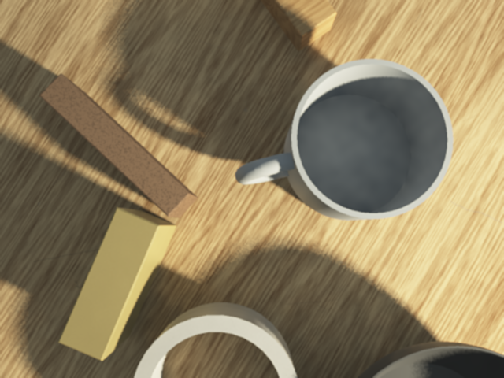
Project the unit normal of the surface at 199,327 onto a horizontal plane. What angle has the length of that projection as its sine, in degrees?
0°
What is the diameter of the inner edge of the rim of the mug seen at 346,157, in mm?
80 mm
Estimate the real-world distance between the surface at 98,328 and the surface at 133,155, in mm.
97 mm
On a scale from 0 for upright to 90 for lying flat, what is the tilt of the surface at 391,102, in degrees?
0°
